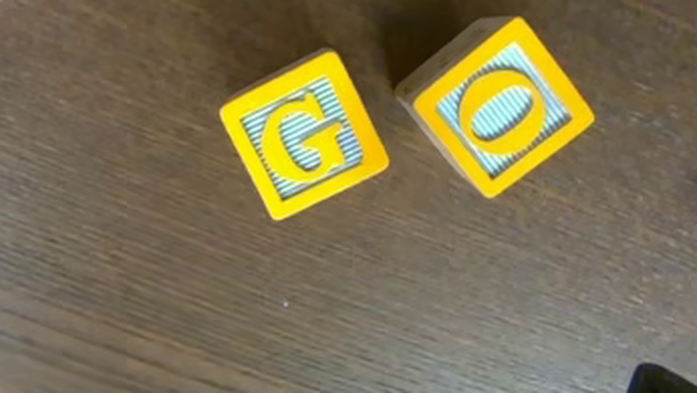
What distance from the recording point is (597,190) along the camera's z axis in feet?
0.632

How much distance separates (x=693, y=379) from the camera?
20.9cm

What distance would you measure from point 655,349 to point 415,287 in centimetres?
7.3

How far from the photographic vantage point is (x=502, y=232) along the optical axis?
0.193 meters

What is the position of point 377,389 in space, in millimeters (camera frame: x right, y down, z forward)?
(8, 59, 203)

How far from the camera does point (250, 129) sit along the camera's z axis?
15.0 centimetres

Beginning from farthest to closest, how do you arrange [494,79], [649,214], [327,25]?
[649,214] > [327,25] > [494,79]

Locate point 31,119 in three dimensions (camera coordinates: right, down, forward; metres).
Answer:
(-0.090, -0.022, 0.175)

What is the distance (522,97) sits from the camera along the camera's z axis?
15.3cm

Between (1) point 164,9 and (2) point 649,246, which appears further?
(2) point 649,246

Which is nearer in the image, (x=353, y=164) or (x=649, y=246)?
(x=353, y=164)

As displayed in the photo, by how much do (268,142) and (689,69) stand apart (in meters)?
0.116

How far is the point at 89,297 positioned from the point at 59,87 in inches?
2.48

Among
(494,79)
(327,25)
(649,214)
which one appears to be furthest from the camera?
(649,214)

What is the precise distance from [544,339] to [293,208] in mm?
93

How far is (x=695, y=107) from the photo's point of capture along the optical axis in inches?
7.45

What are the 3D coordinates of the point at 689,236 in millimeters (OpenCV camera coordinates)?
(95, 11, 198)

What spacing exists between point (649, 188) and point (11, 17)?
18.3 cm

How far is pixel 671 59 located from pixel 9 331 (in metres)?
0.205

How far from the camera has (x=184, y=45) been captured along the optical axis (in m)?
0.173

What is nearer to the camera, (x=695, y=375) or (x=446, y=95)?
(x=446, y=95)

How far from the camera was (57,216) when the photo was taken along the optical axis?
0.598 ft

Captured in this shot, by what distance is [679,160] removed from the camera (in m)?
0.193
